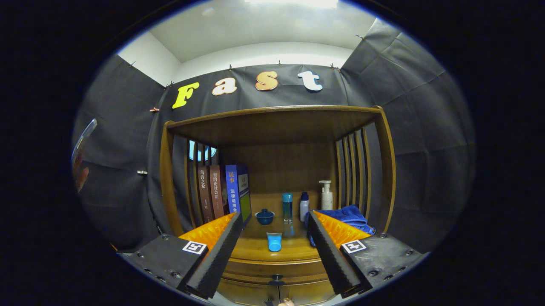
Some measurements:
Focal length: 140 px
The blue towel near <347, 216> lies at roughly 12 in from the camera.
Between the dark blue lidded bowl near <265, 216> and the light blue cup near <274, 242>, the object deeper in the scene is the dark blue lidded bowl.
The white pump bottle near <327, 195> is farther from the camera than the brown wooden countertop near <255, 248> by 7 in.
